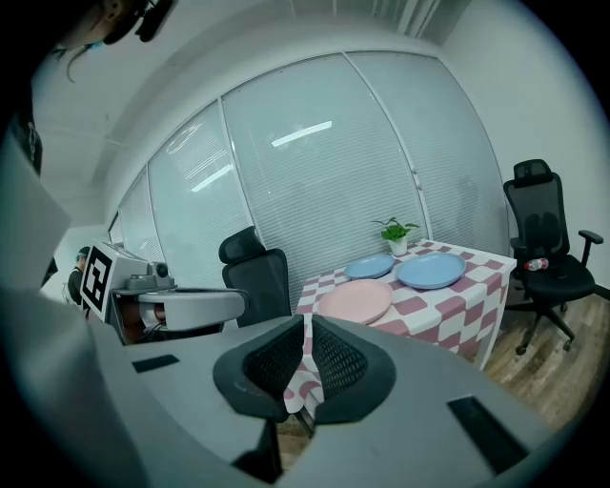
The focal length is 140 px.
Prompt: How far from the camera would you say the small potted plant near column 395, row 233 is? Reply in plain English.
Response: The camera's distance to the small potted plant near column 395, row 233 comes out to 69.9cm.

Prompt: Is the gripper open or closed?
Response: The gripper is nearly closed, with just a narrow gap between its fingers.

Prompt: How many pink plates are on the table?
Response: There is one pink plate on the table.

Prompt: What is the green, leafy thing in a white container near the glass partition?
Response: A potted plant

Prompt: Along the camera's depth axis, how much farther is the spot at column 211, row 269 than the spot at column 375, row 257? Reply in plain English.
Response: Seen from the camera, the spot at column 211, row 269 lies further off than the spot at column 375, row 257 by about 26.3cm.

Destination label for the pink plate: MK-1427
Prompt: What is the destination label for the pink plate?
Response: MK-1427

